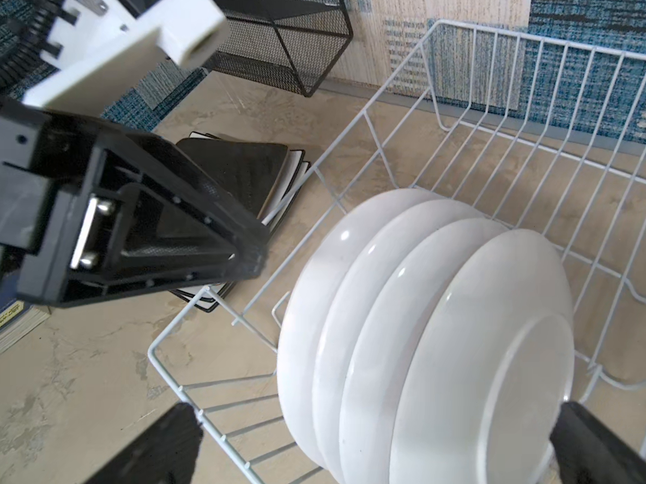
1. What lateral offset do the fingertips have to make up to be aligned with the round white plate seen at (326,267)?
Approximately 1.1 in to the left.
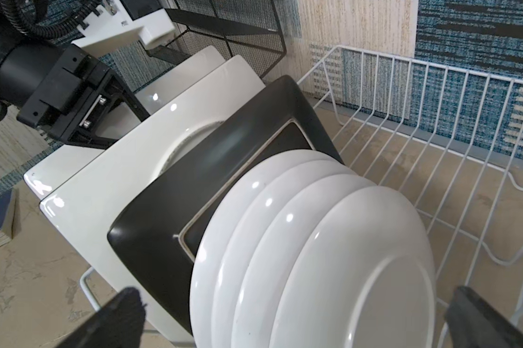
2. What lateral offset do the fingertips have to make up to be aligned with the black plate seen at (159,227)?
Approximately 3.7 in to the left.
